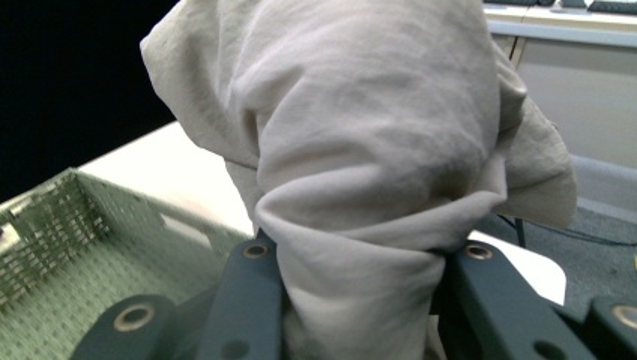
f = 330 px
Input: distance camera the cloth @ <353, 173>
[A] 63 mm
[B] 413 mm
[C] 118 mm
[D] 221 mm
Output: A
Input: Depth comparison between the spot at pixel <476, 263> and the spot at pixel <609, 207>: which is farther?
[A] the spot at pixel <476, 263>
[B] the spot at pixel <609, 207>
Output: B
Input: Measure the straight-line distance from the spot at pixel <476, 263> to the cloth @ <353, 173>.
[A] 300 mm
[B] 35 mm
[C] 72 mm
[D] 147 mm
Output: B
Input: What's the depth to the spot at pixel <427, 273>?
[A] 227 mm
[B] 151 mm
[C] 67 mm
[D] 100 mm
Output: C
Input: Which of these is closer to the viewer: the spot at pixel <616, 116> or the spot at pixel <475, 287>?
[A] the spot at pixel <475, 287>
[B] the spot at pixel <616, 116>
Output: A
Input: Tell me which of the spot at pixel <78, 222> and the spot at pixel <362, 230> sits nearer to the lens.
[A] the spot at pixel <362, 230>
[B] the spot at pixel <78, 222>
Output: A
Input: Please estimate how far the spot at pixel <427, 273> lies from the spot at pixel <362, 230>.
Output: 16 mm
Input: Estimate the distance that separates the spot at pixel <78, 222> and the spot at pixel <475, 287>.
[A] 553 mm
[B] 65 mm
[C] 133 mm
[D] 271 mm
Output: A
